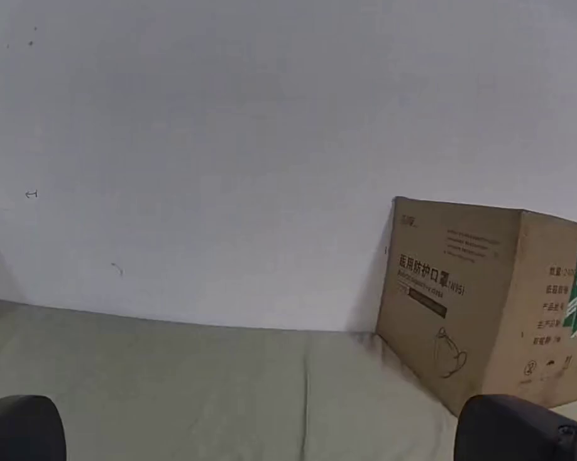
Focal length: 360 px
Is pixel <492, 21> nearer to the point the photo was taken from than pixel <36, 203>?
No.
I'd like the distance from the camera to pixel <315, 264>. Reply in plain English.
Its depth is about 120.1cm.
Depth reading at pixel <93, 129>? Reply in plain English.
The depth is 101.6cm.
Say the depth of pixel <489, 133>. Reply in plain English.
123.4cm, roughly.
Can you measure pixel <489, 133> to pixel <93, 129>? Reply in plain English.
Around 143.7cm.
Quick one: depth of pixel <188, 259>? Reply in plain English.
112.2cm from the camera.
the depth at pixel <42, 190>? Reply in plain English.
Roughly 100.5cm.
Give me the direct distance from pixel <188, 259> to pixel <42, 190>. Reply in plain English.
They're about 56.3cm apart.
